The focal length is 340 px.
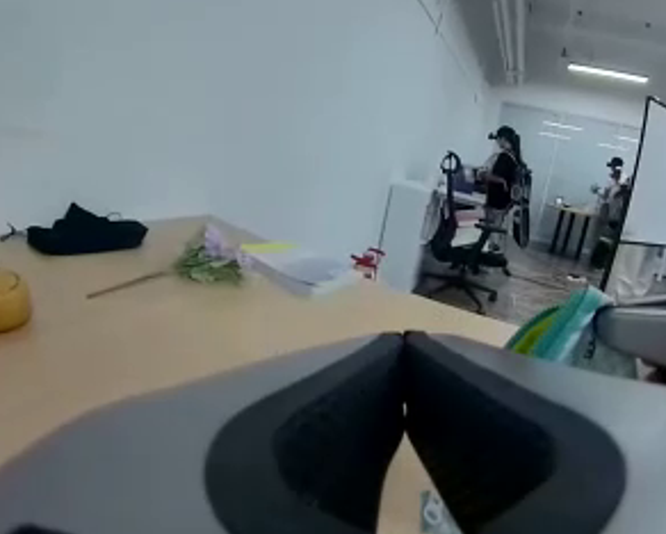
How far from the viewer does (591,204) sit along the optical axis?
4.00 m

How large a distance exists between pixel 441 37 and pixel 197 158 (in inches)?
93.56

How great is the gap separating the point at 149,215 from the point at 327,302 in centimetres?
58.3

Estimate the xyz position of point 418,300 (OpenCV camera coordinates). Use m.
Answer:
(0.196, 0.082, 0.806)

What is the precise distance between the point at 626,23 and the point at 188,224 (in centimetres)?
577.2

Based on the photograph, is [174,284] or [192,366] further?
[174,284]

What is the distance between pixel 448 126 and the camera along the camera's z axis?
313.9cm

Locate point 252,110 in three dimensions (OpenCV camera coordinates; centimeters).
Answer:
(-29.2, -51.6, 109.2)

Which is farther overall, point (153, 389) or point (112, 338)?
point (112, 338)

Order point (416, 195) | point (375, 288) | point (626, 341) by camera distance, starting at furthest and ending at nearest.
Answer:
point (416, 195)
point (375, 288)
point (626, 341)

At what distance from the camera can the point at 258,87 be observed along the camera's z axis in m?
1.07

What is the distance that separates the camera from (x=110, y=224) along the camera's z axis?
0.76 m

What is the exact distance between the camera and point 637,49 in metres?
3.03

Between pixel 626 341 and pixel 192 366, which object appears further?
pixel 192 366

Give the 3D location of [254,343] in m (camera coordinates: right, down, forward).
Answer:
(-0.121, 0.120, 0.554)

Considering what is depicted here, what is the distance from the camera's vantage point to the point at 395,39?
1715 mm

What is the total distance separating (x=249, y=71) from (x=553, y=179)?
186.08 inches

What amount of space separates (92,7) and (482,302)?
283.2 cm

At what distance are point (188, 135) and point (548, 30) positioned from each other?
5278mm

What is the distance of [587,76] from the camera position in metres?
3.57

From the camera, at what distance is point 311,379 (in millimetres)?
89

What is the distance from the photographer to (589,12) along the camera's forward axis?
3.04m

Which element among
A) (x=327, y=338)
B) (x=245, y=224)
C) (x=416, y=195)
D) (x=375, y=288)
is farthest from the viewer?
(x=416, y=195)
